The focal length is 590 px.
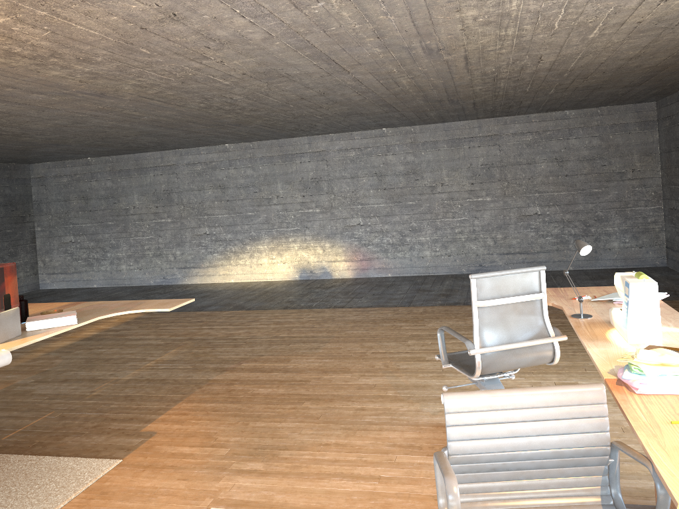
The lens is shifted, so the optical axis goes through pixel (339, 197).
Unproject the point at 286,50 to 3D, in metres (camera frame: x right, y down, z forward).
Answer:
(-0.38, -1.05, 4.15)

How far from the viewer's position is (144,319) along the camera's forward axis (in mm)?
7648

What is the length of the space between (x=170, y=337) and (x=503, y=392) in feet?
17.9

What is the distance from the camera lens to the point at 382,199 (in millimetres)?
10293

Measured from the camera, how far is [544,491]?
176 centimetres

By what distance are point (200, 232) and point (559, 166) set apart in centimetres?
655

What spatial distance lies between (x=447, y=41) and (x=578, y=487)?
3.20 meters

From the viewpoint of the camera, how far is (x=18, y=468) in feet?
11.2

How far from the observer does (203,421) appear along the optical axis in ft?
13.0

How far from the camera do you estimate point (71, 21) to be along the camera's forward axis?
3173 millimetres

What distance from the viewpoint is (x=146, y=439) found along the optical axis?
373cm

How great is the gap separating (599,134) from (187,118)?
6437mm

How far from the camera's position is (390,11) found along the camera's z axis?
342 centimetres

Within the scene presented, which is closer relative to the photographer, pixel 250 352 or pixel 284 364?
pixel 284 364

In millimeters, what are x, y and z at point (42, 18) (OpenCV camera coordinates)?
(-1569, -946, 3094)

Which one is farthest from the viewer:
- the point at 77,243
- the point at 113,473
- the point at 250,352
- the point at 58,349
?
the point at 77,243

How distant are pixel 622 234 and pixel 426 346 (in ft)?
18.1

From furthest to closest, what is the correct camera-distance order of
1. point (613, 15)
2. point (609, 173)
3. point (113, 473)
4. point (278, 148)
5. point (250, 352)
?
1. point (278, 148)
2. point (609, 173)
3. point (250, 352)
4. point (613, 15)
5. point (113, 473)

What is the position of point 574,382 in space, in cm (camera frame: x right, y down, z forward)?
(168, 132, 418)

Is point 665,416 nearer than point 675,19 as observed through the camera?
Yes

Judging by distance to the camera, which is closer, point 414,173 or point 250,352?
point 250,352

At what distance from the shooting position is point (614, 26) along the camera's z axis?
417 cm

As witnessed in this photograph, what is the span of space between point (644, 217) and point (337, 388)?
22.8 ft
